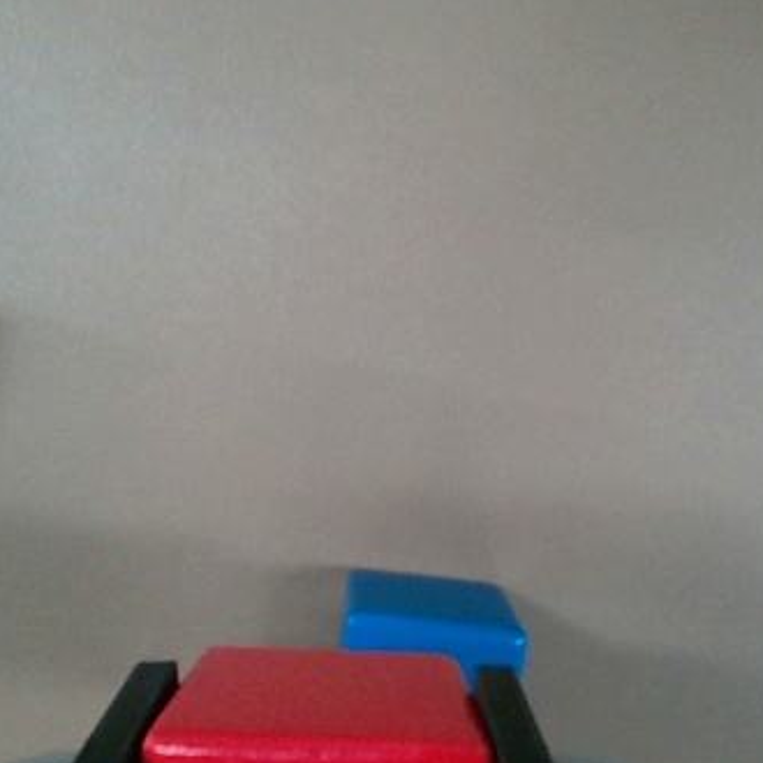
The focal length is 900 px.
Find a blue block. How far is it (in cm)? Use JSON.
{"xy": [461, 618], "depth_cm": 24.9}
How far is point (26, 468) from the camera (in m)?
0.285
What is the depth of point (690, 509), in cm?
29.0
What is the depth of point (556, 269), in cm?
28.4
